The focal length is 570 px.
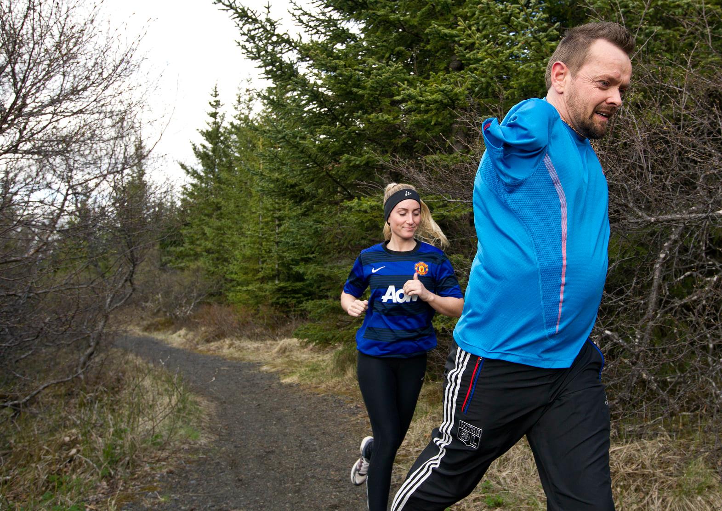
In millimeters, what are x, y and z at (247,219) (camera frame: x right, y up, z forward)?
(-4802, 1513, 24406)

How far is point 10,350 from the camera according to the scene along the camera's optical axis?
6.12m

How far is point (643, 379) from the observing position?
4.45 m

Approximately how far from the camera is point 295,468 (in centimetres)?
539

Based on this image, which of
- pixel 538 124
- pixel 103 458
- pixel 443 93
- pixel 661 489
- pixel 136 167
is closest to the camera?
pixel 538 124

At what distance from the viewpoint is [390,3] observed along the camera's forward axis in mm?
7590

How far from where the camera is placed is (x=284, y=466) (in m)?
5.47

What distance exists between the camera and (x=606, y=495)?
6.45ft

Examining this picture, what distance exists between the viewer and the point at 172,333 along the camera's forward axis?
23750 mm

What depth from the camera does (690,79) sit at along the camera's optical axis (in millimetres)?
4680

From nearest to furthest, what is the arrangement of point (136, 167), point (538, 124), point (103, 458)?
point (538, 124) → point (103, 458) → point (136, 167)

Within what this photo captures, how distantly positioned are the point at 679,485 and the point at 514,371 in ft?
7.43

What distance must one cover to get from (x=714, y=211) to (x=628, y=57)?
2.48 metres

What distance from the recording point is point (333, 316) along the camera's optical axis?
9430 millimetres

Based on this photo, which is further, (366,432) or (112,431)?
(366,432)

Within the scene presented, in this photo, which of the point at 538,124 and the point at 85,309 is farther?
the point at 85,309

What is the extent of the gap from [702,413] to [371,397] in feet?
8.32

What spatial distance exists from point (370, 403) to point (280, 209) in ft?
53.0

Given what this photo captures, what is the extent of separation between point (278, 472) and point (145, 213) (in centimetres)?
457

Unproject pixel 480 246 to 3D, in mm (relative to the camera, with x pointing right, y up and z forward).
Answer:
(469, 37, 2248)

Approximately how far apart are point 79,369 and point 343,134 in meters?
4.74

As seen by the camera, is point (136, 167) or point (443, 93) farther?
point (136, 167)

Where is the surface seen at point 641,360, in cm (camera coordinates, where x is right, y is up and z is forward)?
(206, -77, 421)
